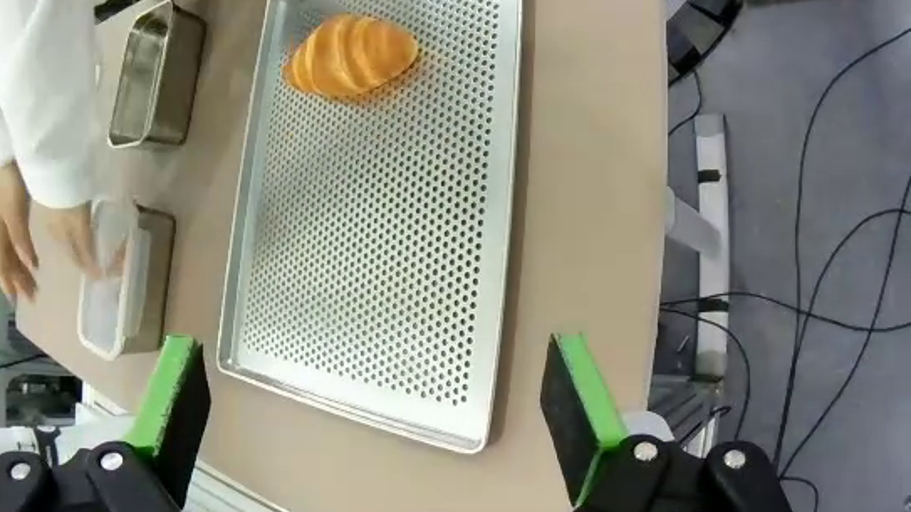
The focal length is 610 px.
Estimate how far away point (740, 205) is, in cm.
101.4
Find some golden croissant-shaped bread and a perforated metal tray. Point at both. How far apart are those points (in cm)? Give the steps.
Golden croissant-shaped bread: pixel (353, 51), depth ≈ 47.7 cm
Perforated metal tray: pixel (368, 252), depth ≈ 48.0 cm
Gap in the image plane ≈ 16.0 cm
Depth gap = 48.0 - 47.7 = 0.3 cm
Straight-line distance = √(gap in the image plane² + depth gap²) = √(16.0² + 0.3²) = 16.0 cm
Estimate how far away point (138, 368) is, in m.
0.694
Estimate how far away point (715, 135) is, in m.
1.030
